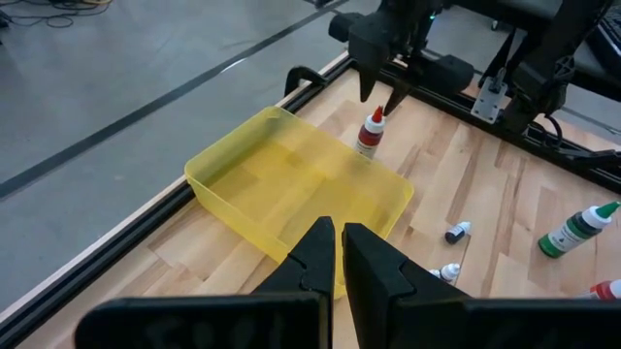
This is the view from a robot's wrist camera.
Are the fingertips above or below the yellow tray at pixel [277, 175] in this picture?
below
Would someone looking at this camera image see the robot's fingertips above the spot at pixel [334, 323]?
yes
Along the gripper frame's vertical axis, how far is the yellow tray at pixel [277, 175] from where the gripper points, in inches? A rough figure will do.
down 4in
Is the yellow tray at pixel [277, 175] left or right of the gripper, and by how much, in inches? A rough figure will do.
left 3in
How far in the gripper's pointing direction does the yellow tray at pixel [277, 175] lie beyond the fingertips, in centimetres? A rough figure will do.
36cm
